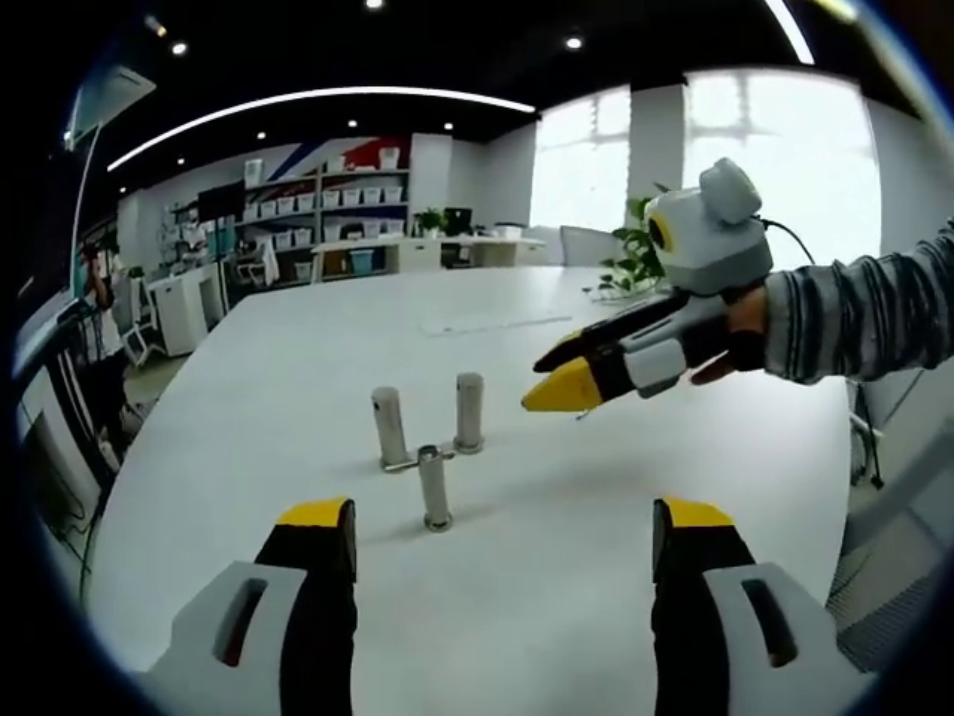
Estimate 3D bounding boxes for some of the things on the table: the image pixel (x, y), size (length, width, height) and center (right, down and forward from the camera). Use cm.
1. silver metal cylinder: [437, 516]; [1.4, 1.0, 6.3]; [-2.5, 8.0, 17.0] cm

